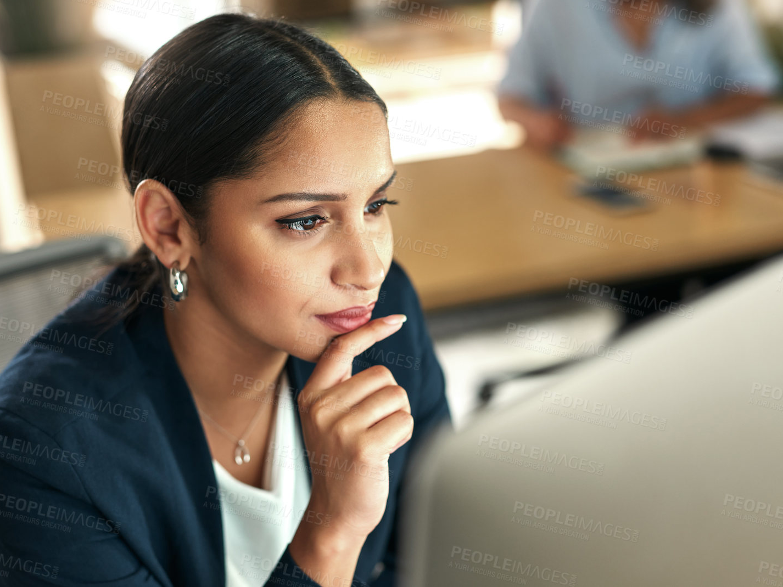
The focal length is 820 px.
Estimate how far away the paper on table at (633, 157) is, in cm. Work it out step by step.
Edge pixels: (559, 156), (702, 141)
Actual size ≈ 36.4 cm
Size in pixels = √((702 − 559)² + (156 − 141)²) = 144 px
Depth = focal length × actual size ÷ size in pixels = 820 × 36.4 ÷ 144 = 207.3 cm
